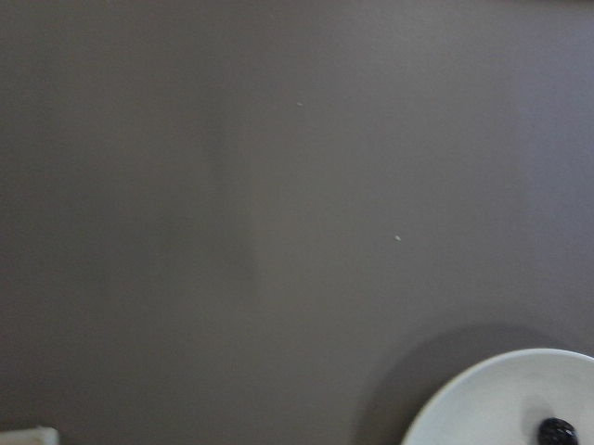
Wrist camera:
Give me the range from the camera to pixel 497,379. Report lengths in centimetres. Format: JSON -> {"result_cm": 30.6}
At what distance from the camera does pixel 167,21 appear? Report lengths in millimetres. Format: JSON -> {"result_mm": 331}
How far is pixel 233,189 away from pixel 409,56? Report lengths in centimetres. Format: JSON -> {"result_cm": 16.9}
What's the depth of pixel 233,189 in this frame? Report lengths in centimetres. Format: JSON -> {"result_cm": 31.6}
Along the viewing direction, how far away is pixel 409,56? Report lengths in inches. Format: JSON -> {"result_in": 13.0}
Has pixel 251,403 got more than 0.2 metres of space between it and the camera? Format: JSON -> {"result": true}
